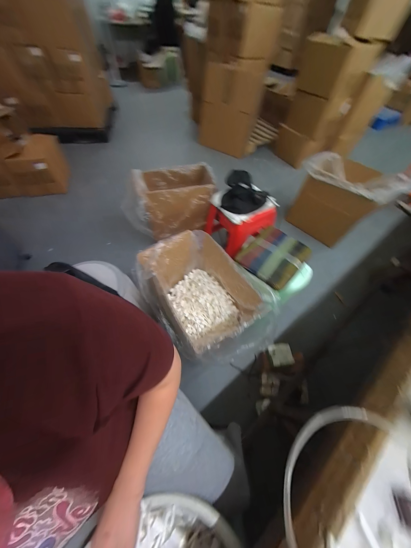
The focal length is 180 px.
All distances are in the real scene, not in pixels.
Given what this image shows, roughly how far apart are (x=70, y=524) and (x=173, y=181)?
4.673 ft

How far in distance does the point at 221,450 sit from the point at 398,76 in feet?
9.737

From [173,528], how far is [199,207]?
123.1 centimetres

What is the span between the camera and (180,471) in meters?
0.366

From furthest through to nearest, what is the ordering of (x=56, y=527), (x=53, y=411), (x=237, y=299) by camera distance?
1. (x=237, y=299)
2. (x=56, y=527)
3. (x=53, y=411)

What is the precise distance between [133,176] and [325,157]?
1439mm

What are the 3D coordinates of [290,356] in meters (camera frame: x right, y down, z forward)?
(0.438, 0.425, 0.933)

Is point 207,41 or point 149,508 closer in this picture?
point 149,508

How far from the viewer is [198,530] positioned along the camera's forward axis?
40.2 centimetres

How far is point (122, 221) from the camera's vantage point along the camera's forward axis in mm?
1876

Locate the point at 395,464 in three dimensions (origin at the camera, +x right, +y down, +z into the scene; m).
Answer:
(0.304, 0.304, 0.290)

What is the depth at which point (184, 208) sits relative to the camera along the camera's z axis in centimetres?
117.1

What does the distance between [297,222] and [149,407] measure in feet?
6.163

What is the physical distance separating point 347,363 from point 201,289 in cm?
72.3

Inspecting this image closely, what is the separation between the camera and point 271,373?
3.084 feet

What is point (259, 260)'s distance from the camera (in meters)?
0.806

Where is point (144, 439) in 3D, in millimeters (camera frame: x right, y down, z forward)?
(-110, 297, 326)

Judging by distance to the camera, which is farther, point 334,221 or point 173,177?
point 334,221

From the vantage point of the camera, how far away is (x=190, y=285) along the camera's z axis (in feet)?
3.436

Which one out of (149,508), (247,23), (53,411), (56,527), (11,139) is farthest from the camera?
(247,23)

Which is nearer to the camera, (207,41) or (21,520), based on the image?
(21,520)

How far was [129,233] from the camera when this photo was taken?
1.927 metres

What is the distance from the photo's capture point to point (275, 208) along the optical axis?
3.292 feet
